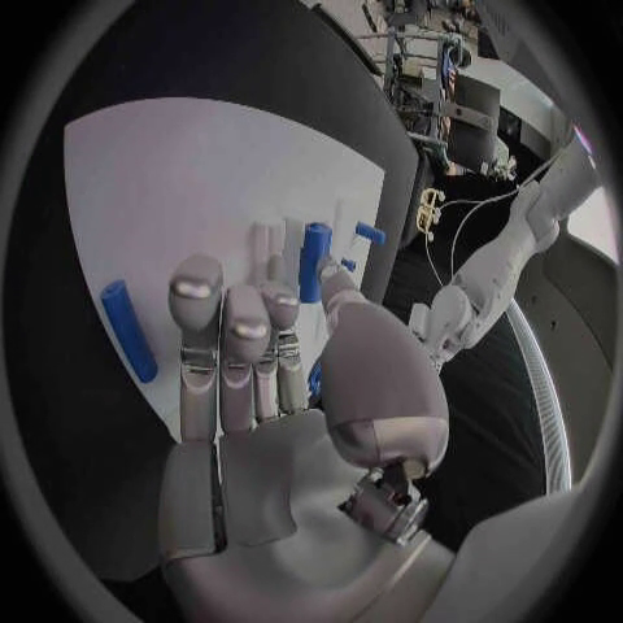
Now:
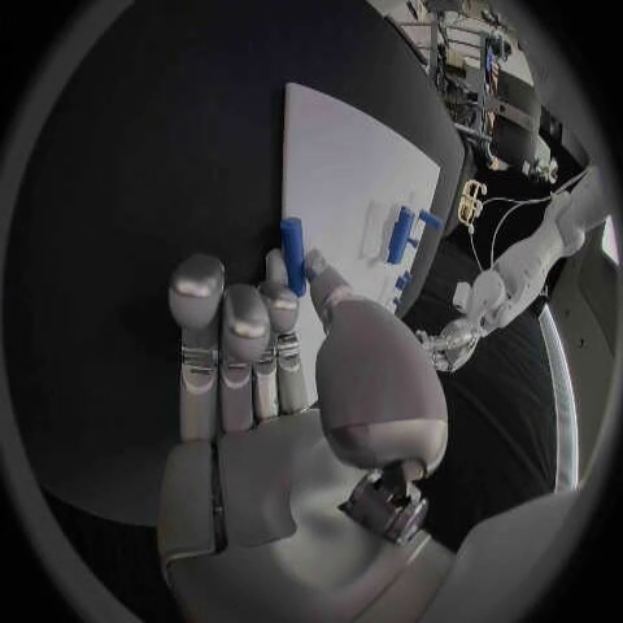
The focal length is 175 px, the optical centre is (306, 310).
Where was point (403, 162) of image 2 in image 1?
[311, 162]
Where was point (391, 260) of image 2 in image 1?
[305, 300]
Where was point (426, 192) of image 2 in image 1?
[364, 202]
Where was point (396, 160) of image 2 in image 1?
[296, 159]
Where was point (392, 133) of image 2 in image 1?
[280, 119]
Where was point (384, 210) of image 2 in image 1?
[284, 235]
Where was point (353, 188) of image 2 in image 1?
[203, 218]
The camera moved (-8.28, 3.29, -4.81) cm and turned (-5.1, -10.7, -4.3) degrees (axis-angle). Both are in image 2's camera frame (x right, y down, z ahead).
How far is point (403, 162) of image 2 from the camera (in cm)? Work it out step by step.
Match in image 1: (311, 162)
Lens distortion: too large to triangulate
Depth by eye ≈ 16.6 cm
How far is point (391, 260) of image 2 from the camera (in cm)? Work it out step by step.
Match in image 1: (305, 300)
Lens distortion: too large to triangulate
Depth by eye ≈ 21.7 cm
